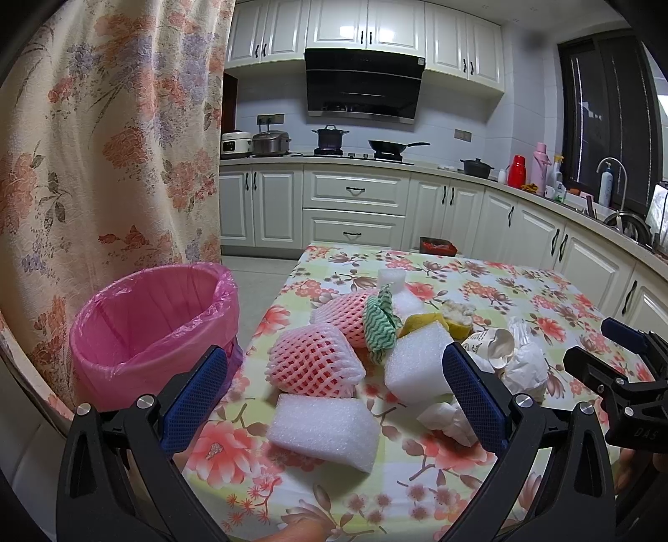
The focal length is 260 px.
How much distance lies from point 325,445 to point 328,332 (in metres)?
0.109

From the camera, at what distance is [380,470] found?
182 millimetres

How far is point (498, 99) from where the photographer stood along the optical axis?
145.7 centimetres

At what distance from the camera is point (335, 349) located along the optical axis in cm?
23.2

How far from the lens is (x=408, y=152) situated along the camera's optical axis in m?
1.981

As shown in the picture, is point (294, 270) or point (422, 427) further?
point (294, 270)

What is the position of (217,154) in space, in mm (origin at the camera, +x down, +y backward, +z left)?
(-324, -582, 315)

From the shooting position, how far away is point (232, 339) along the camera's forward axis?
286 millimetres

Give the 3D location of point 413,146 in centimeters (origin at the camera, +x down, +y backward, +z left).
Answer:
(-111.4, -195.4, -66.7)

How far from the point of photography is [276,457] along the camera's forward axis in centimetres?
18.9

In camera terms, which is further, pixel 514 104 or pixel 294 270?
pixel 514 104

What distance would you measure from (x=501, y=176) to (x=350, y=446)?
6.340 feet

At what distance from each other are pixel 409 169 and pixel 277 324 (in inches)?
61.10

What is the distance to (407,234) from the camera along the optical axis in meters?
1.792

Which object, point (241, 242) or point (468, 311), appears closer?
point (468, 311)

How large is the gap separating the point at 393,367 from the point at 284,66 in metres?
2.245

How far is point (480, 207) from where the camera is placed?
1.641 meters

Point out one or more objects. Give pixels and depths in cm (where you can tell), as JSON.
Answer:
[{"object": "pink foam net", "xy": [313, 361]}, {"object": "pink liner", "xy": [155, 329], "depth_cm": 36.1}, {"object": "floral tablecloth", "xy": [522, 291], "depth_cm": 48.2}, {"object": "green striped cloth", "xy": [378, 329], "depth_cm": 26.9}, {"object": "white foam block", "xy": [324, 425], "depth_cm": 17.9}, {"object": "floral curtain", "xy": [105, 166]}]
